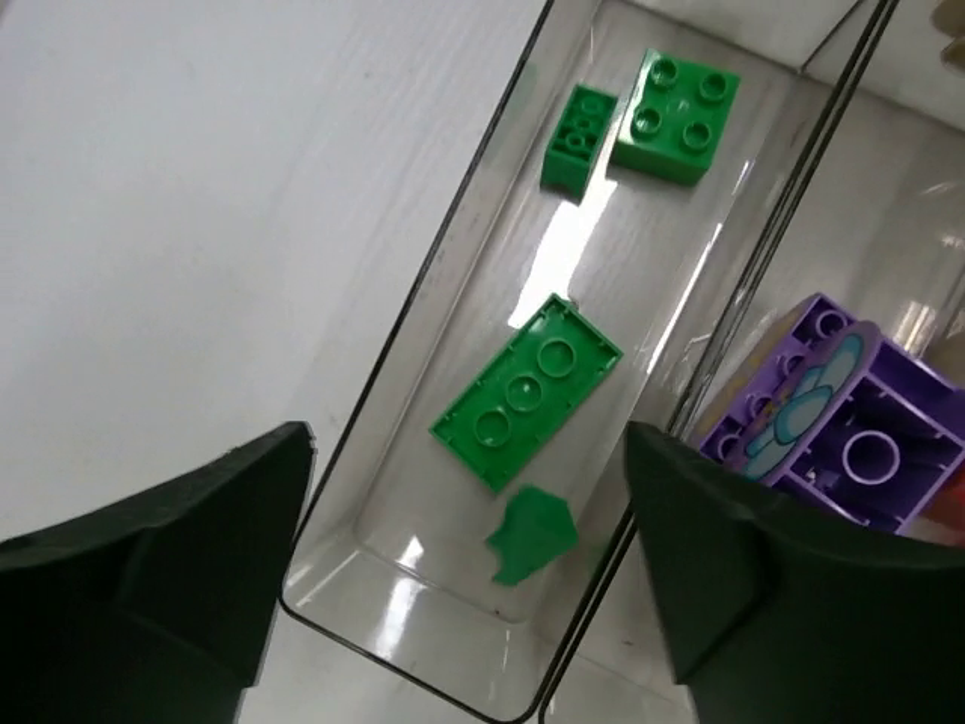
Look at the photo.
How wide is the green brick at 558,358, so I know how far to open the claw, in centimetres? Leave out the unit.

3.3

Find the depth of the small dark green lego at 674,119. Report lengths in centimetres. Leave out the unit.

19.3

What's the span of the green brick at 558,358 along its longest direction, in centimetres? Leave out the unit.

6.5

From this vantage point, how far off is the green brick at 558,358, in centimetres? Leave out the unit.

20.6

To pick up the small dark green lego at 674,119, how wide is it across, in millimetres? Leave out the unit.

32

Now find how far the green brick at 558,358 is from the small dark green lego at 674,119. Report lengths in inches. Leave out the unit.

3.4

